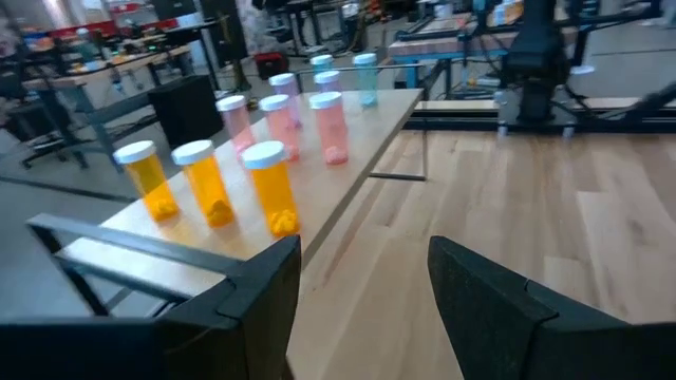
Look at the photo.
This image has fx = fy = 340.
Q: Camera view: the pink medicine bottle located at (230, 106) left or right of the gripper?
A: Left.
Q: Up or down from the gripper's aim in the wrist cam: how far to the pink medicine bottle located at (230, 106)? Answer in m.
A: Up 0.021 m.
